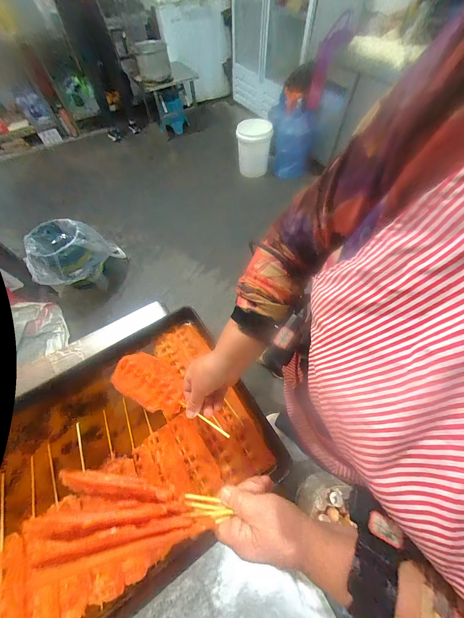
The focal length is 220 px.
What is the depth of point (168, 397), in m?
0.373
